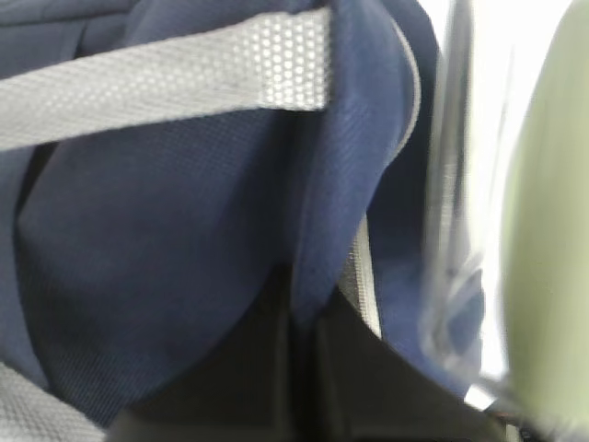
Query: Can you tell how far the spot at pixel column 184, row 387 is from the camera? Measure in cm. Leave out the unit.
Result: 6.3
Query: Depth reading at the spot at pixel column 243, row 394? Measure in cm. Leave out the unit.
Result: 6.2
Query: Checking: how far is the spot at pixel column 248, row 365 from my camera right now? Measure in cm. Leave out the unit.
Result: 7.1
Query: Report the depth value at the spot at pixel column 415, row 386. Measure in cm. Leave out the unit.
Result: 6.6
